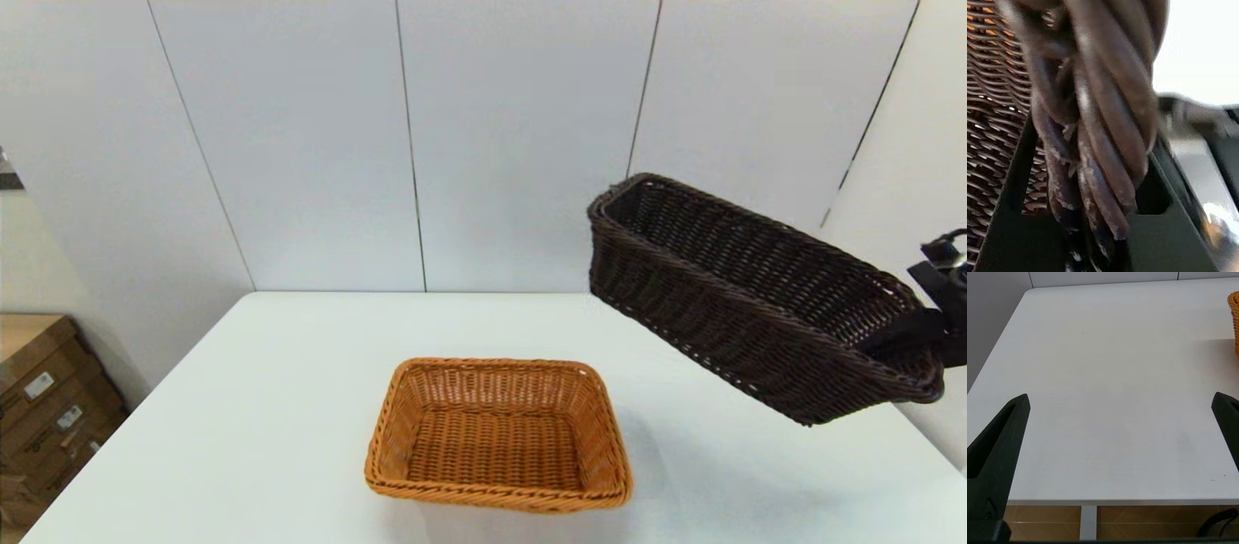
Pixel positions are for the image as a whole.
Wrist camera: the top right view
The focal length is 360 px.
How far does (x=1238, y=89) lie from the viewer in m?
0.403

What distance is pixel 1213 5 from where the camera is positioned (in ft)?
1.182

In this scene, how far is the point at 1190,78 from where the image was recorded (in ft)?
1.385

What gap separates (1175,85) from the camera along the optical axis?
437 mm

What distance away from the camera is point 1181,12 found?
379 millimetres
